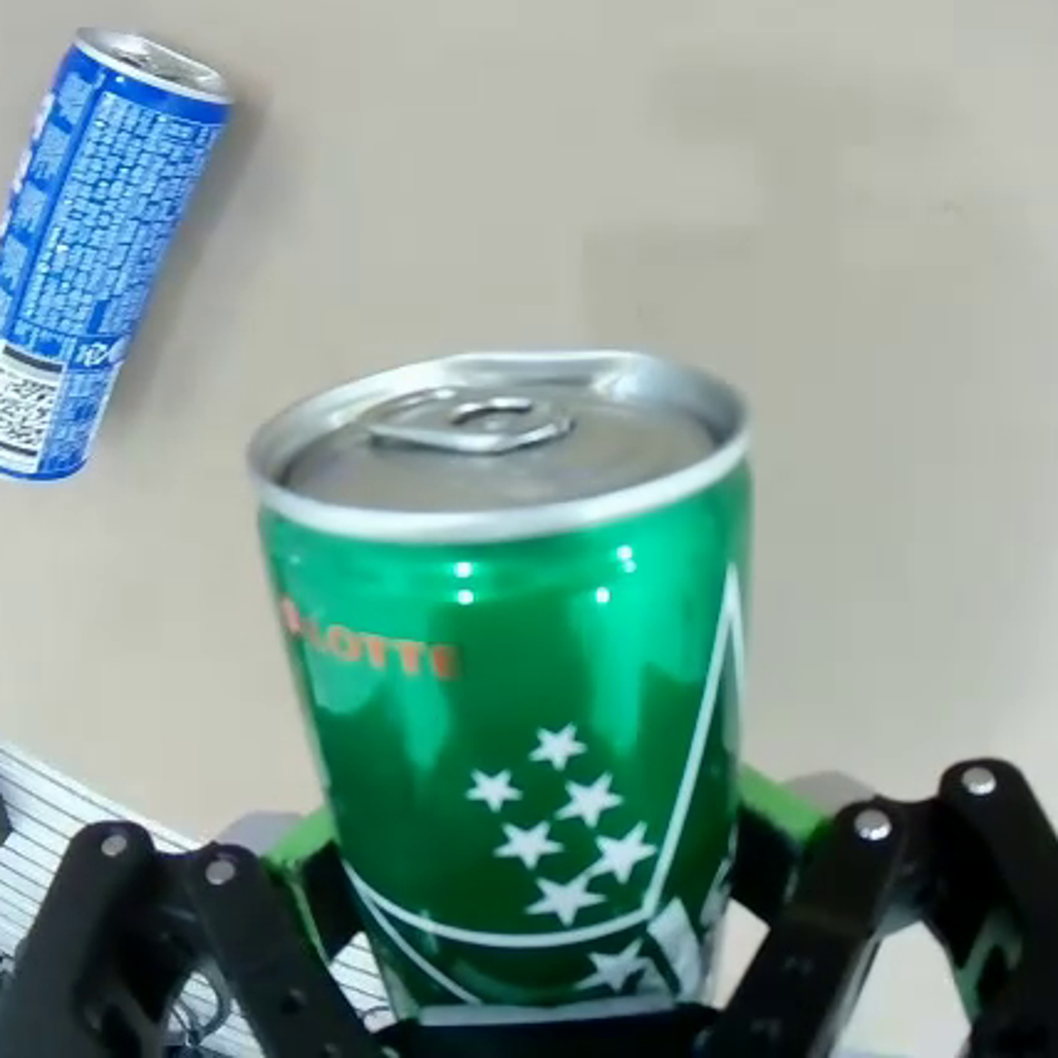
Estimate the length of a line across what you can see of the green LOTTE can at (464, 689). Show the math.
Real span ≈ 5.1 cm
Endpoints: (300, 698), (738, 676)
Span in the image = √((738 - 300)² + (698 - 676)²) = 439 px
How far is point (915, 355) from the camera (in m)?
0.25
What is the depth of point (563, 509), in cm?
8.2
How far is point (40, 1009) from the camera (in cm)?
7.5
